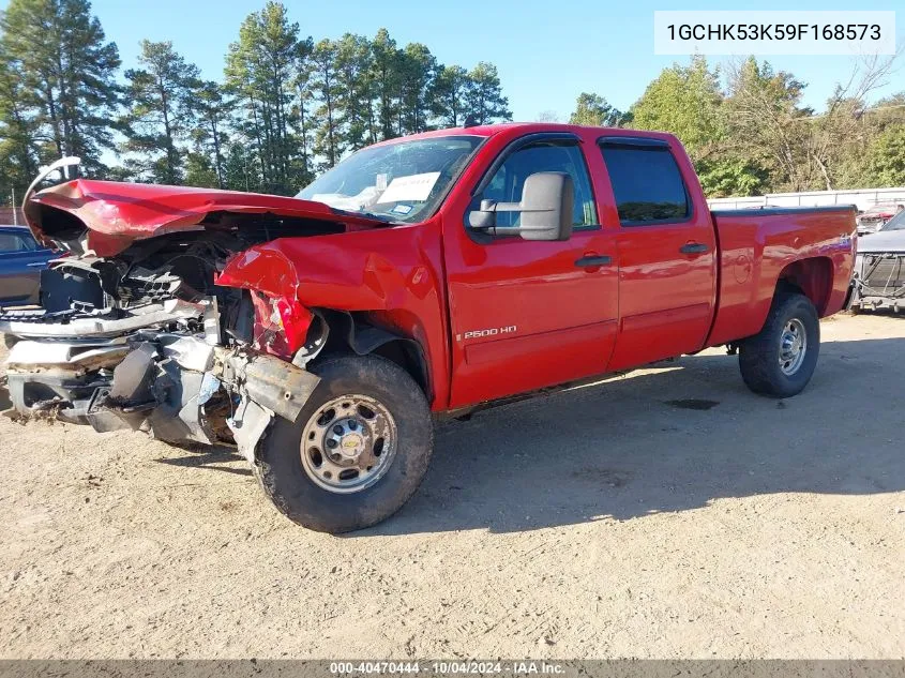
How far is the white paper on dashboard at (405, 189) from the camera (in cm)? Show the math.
Edge pixels: (377, 202), (440, 172)
Real size ≈ 39.3 cm
Size in pixels = √((440 − 377)² + (202 − 172)²) = 70 px
Focal length ≈ 700 px
Depth = focal length × real size ÷ size in pixels = 700 × 39.3 ÷ 70 = 393.0 cm
